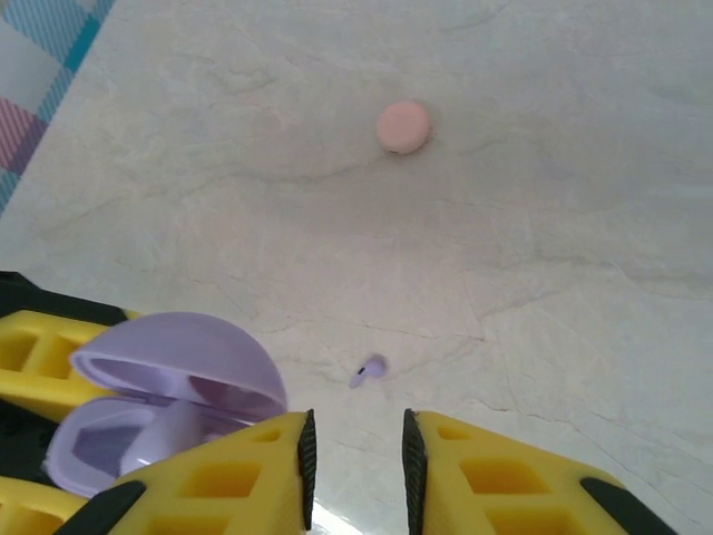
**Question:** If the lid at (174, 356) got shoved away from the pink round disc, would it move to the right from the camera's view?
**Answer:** no

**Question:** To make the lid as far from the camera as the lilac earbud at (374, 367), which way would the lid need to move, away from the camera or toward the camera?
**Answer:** away from the camera

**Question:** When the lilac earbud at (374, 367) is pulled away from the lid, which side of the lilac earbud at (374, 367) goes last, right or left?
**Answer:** left

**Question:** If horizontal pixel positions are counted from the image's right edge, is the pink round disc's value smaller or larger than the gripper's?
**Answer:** smaller

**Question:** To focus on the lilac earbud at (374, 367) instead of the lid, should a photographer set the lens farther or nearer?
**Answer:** farther

